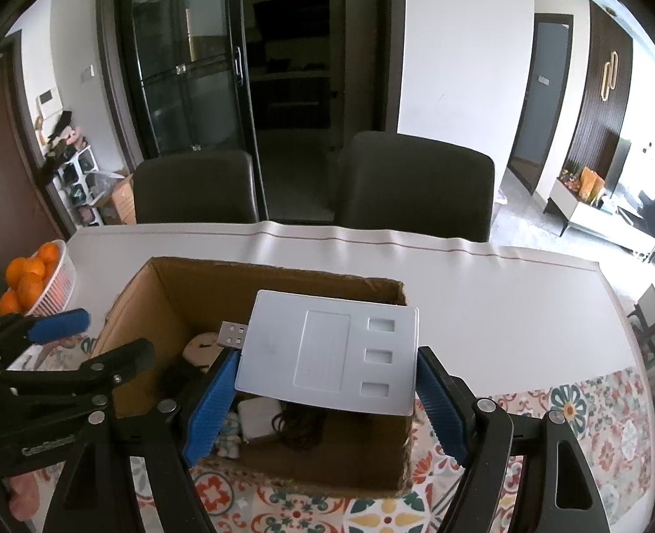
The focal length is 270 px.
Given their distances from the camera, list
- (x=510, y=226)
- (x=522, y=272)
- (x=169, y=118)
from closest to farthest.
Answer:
(x=522, y=272) < (x=169, y=118) < (x=510, y=226)

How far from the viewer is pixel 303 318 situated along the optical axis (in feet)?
0.38

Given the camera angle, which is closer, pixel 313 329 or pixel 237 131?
pixel 313 329

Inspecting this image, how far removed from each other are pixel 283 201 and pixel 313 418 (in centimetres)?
176.0

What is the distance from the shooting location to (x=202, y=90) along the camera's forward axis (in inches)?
42.78

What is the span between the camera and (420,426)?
24.8 cm

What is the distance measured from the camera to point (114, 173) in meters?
1.26

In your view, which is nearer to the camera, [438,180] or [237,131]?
[438,180]

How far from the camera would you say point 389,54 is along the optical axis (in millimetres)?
844

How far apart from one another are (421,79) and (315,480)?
4.239ft

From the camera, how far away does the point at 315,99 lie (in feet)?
7.21

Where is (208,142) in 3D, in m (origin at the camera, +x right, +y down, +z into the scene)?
(-0.673, -0.717, 1.317)

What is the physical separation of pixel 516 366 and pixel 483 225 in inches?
15.72

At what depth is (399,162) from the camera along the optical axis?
57.7cm

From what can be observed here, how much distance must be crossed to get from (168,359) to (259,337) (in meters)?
0.21

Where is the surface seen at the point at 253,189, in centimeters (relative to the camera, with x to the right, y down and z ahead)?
(-15.0, -15.7, 51.8)

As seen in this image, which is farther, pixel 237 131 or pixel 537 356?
pixel 237 131

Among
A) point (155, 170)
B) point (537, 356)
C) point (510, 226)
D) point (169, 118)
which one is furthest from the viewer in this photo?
point (510, 226)

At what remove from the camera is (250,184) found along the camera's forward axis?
20.14 inches

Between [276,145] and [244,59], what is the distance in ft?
5.59

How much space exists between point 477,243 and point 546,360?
0.841 ft

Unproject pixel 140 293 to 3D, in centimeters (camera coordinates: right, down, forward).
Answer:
(-17.5, 2.3, 20.7)

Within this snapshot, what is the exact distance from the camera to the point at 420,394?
9.7 centimetres
